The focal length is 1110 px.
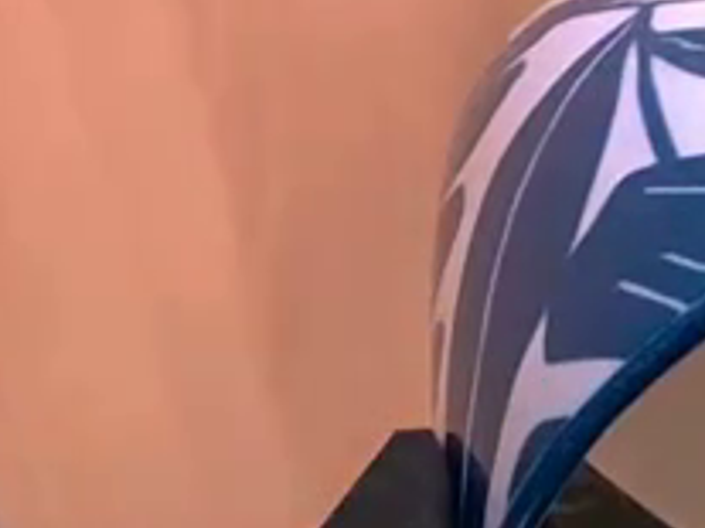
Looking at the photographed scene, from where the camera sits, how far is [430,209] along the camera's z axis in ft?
0.70

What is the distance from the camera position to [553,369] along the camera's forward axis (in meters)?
0.09

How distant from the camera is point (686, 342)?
0.264 feet

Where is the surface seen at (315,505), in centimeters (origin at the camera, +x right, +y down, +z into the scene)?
(-0.8, 5.2, 23.7)

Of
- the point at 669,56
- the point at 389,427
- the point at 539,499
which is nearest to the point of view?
the point at 539,499

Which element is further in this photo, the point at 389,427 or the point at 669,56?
the point at 389,427

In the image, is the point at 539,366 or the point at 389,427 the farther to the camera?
the point at 389,427

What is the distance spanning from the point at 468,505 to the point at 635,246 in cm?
2.6

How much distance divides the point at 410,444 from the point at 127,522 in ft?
0.53

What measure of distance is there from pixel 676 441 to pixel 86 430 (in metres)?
0.16

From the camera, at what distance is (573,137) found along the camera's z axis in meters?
0.11

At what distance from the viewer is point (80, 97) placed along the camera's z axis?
222 millimetres

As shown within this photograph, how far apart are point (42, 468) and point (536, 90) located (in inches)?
6.48

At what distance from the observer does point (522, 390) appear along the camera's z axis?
91 mm

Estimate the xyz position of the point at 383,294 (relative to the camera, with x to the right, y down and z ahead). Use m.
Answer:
(0.006, 0.006, 0.219)

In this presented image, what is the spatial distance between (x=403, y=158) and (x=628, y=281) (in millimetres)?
125

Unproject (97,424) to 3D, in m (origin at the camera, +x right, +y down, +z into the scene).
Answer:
(-0.056, 0.035, 0.243)

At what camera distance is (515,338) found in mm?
96

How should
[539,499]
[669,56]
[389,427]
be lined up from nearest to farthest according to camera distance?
[539,499], [669,56], [389,427]

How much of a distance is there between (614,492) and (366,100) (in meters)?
0.13

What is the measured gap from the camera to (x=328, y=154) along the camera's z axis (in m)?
0.21

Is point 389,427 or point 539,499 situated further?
point 389,427

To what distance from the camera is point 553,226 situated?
0.10 metres
